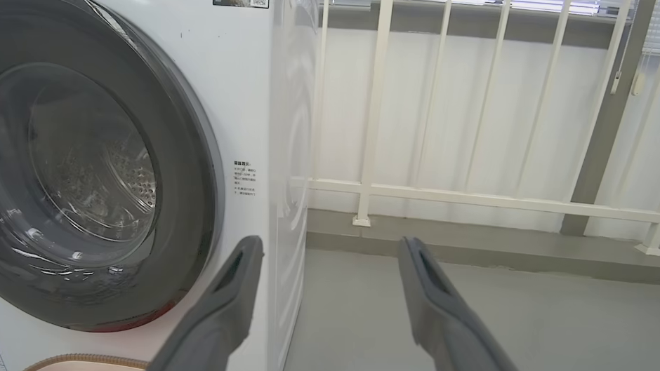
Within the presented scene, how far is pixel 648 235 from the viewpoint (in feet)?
4.589

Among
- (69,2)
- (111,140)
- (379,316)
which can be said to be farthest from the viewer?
(379,316)

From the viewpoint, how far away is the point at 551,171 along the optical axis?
4.860 ft

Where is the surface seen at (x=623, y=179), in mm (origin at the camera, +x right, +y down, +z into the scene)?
(1128, -22, 1346)

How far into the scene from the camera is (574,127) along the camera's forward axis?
1.433 m

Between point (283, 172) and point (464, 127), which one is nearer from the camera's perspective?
point (283, 172)

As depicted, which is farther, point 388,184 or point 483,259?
point 388,184

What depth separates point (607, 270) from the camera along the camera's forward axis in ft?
4.188

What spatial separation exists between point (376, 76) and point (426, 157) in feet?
1.316

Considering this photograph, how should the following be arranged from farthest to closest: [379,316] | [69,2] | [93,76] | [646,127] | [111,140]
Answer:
[646,127] → [379,316] → [111,140] → [93,76] → [69,2]

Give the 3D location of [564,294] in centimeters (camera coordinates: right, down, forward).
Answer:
(80.0, 37.2, 116.3)

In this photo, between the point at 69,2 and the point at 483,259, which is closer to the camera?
the point at 69,2

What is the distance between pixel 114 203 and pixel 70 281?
0.449 ft

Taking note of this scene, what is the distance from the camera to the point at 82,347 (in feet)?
1.870

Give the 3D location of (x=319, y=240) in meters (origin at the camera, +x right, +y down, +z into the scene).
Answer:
(-0.046, 0.220, 1.355)

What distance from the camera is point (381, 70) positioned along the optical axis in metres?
1.314

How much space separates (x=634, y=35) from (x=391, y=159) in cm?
96.2

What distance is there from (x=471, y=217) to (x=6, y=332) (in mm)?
1577

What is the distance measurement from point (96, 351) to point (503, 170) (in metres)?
1.493

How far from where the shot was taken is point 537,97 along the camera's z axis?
4.571 feet

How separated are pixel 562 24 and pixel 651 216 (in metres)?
0.839

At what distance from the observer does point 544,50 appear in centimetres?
135.2

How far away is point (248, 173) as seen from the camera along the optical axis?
18.32 inches
